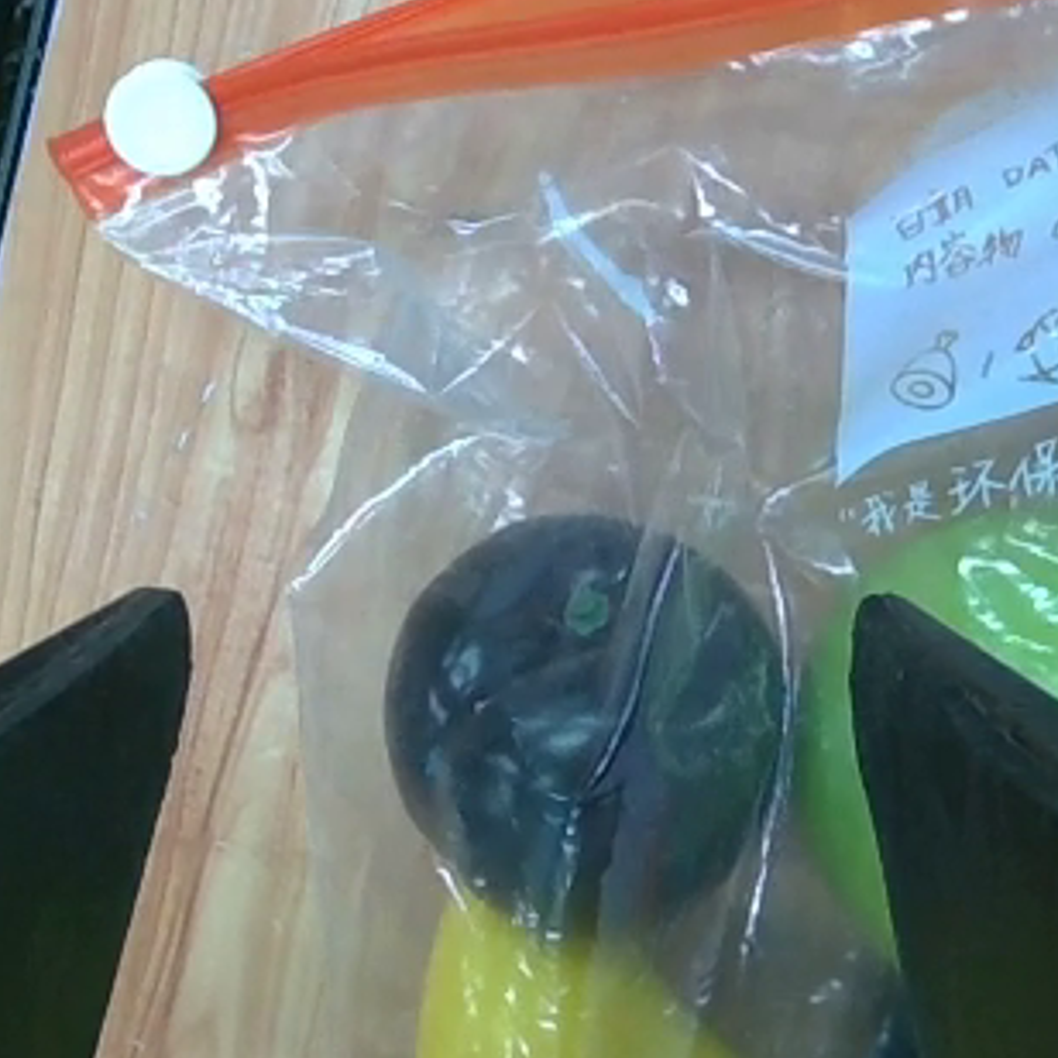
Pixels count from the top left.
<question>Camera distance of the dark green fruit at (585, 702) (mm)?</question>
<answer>193 millimetres</answer>
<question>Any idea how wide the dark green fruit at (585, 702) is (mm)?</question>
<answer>60 millimetres</answer>
